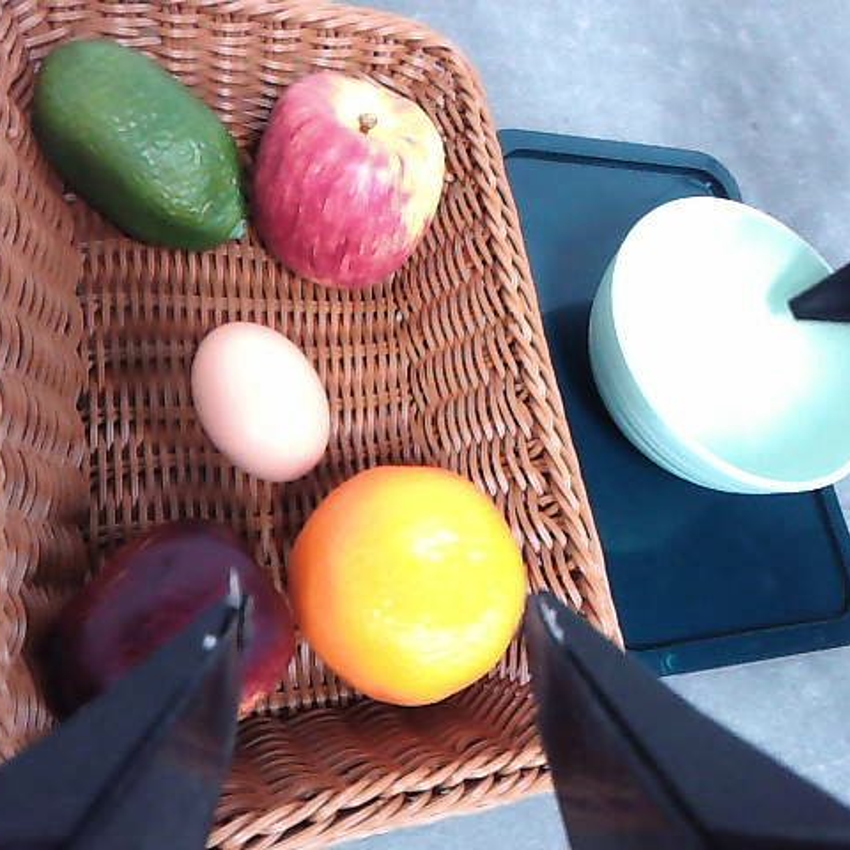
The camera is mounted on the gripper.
Prompt: Suppose the photo fades out column by column, beginning on the right. Is the basket at (x=80, y=447) gone before the middle of the picture?
Response: no

Prompt: Measuring horizontal pixel position from the image's left edge, is the red apple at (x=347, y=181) farther from that edge than the green avocado-like fruit at (x=135, y=142)?
Response: yes

Prompt: After the wrist spins the camera 180 degrees about its viewing axis, where does the basket at (x=80, y=447) appear, right or left?
Response: right

Prompt: Ranked by vertical place in the image, with rank 1 nearest the top edge, which of the orange at (x=406, y=576) or the green avocado-like fruit at (x=135, y=142) has the lower-numbered rank?
Response: the green avocado-like fruit

Prompt: Which way, rightward or leftward in the camera's view, must the green avocado-like fruit at (x=135, y=142) be slid to knock into the red apple?
Response: rightward

Prompt: To blur out the egg at (x=261, y=406) for privacy, which half of the image should I blur, right or left?
Response: left

